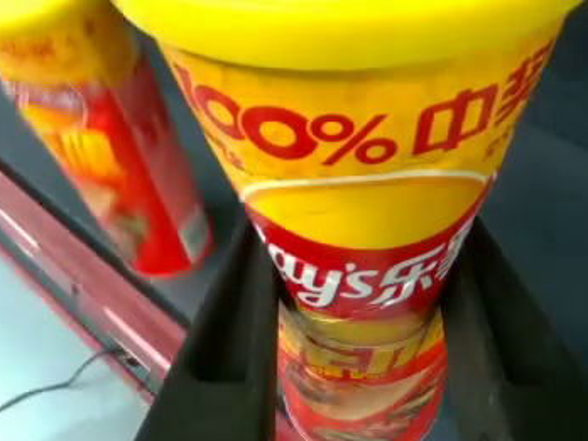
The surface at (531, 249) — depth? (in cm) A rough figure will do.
approximately 37 centimeters
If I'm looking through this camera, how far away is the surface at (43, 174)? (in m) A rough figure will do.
approximately 0.45 meters
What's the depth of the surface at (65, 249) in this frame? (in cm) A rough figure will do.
approximately 41 centimeters
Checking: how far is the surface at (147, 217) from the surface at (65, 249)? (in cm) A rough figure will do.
approximately 13 centimeters
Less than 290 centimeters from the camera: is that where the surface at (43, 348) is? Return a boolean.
true
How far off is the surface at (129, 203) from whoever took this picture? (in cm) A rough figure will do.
approximately 30 centimeters
